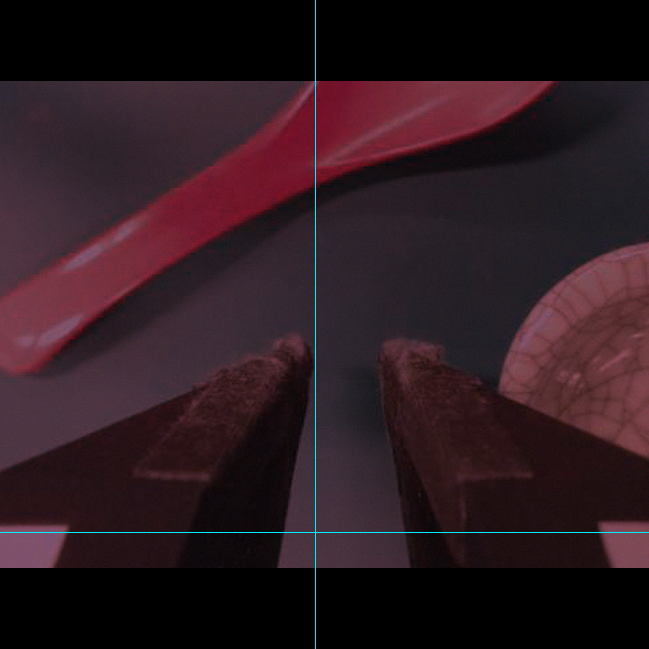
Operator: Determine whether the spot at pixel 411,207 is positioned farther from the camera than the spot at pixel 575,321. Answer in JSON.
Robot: {"result": true}
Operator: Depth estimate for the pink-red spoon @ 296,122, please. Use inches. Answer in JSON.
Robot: {"result_in": 7}
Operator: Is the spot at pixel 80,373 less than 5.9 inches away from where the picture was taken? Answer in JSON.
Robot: {"result": false}
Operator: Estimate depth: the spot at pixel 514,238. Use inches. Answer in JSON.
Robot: {"result_in": 7}
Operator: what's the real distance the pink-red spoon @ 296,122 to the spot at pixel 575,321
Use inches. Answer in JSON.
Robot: {"result_in": 3}
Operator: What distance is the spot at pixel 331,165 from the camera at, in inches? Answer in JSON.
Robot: {"result_in": 7}
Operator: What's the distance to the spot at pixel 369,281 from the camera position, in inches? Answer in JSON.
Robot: {"result_in": 7}
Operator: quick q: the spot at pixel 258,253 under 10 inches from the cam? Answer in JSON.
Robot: {"result": true}
